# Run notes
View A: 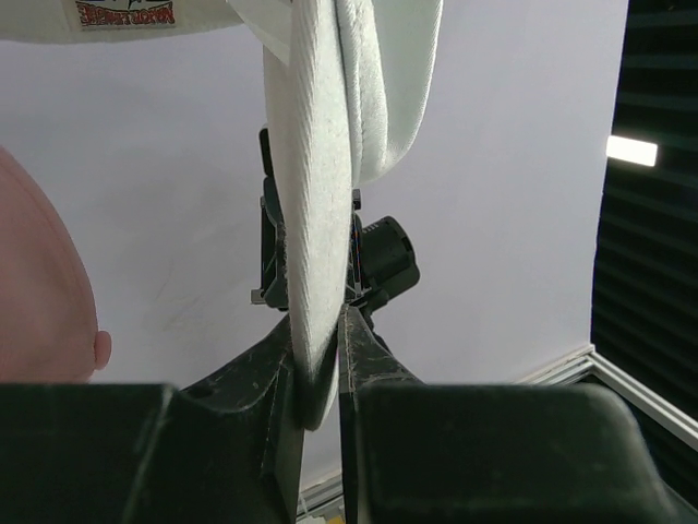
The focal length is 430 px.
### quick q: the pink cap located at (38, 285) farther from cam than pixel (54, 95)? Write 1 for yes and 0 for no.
0

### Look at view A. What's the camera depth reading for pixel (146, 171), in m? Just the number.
0.494

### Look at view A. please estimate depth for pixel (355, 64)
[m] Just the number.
0.098

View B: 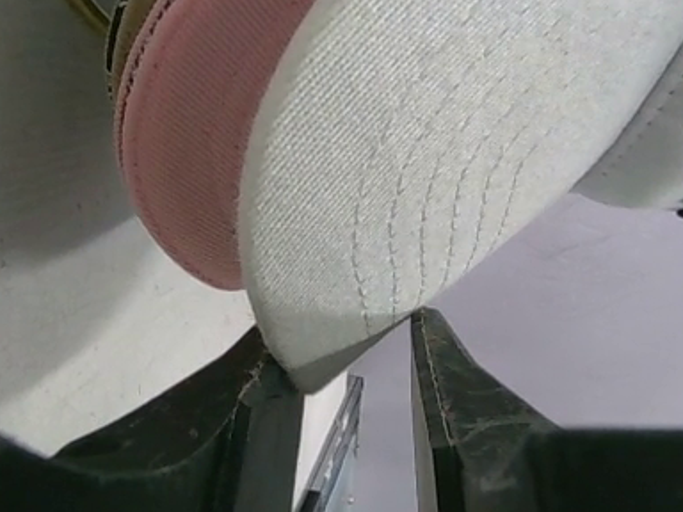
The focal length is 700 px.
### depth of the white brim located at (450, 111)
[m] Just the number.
0.092

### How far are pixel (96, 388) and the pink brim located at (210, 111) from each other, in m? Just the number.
0.128

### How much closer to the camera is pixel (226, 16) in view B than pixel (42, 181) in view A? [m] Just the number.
0.362

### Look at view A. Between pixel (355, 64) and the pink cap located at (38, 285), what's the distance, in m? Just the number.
0.108

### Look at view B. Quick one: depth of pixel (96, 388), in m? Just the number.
0.207

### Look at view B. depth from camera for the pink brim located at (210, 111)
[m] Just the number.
0.106

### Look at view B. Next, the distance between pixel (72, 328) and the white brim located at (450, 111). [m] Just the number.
0.136

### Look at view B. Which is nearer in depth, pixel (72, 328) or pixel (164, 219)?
pixel (164, 219)

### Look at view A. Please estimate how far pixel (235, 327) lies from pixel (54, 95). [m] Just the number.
0.351

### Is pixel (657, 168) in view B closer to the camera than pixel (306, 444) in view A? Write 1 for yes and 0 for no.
1

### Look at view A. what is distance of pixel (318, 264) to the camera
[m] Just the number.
0.106

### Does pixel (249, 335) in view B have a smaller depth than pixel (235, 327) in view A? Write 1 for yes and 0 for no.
1

